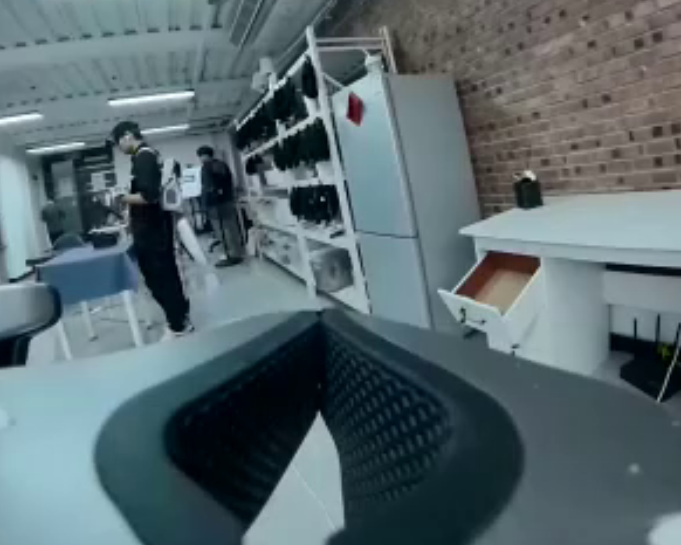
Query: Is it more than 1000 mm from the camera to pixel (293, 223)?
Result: yes
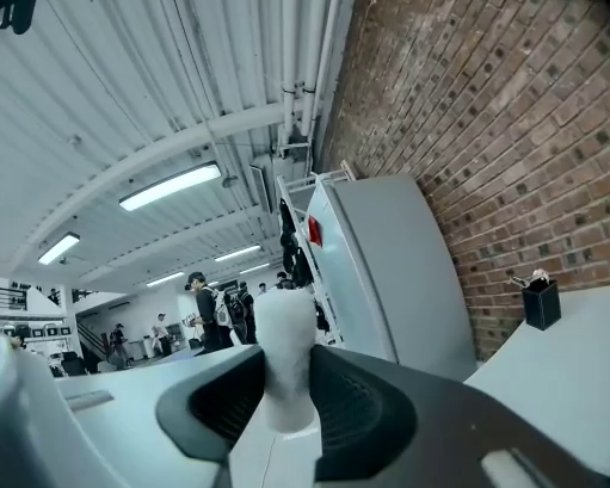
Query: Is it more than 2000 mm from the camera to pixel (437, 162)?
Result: no
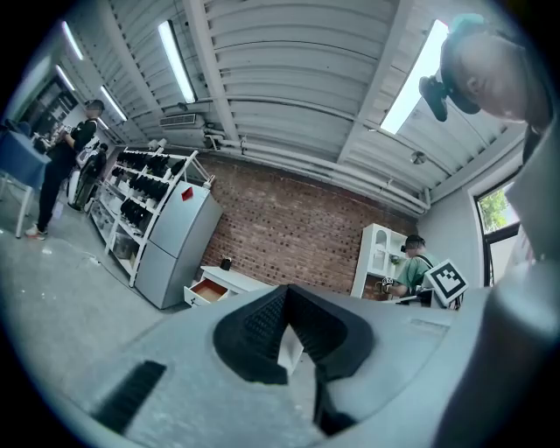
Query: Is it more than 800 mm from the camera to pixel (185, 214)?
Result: yes
